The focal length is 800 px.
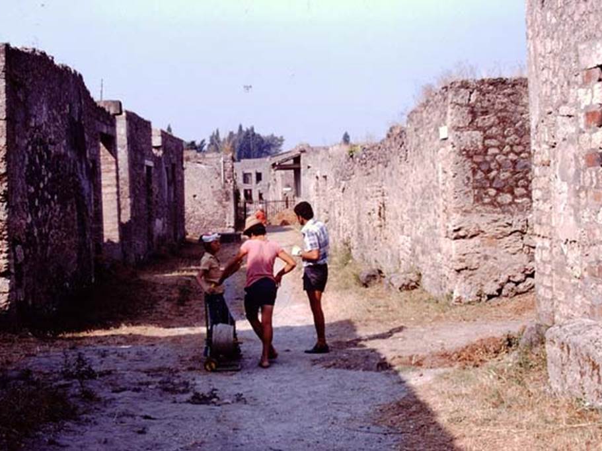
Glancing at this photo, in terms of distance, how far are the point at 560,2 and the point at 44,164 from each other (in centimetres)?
706

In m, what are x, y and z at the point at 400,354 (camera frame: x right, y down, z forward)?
(1.01, 1.30, 8.12)

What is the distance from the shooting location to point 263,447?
499 cm

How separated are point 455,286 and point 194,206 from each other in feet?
72.5

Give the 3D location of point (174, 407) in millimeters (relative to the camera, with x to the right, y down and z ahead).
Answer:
(-949, 1371, 6029)

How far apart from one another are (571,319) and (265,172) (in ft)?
175

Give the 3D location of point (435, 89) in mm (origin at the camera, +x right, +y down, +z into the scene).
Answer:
(1983, -2013, 11880)

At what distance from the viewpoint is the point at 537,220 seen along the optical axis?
746 centimetres

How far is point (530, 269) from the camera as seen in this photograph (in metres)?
10.9

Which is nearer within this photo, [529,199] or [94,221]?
[529,199]

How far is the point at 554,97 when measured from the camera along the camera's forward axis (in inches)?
266

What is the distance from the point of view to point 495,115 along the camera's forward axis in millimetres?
10758

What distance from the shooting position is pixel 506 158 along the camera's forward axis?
1085cm

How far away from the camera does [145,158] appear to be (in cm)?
2041

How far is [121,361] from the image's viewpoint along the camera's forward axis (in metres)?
8.14

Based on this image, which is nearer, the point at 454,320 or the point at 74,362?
the point at 74,362

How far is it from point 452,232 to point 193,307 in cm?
432

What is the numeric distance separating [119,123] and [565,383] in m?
14.2

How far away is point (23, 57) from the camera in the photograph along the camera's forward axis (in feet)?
32.6

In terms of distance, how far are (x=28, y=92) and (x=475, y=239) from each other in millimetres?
6138

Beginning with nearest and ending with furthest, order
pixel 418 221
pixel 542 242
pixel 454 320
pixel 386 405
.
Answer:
pixel 386 405 < pixel 542 242 < pixel 454 320 < pixel 418 221

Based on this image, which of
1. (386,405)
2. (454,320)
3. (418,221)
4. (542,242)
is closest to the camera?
(386,405)

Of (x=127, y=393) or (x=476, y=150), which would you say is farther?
(x=476, y=150)
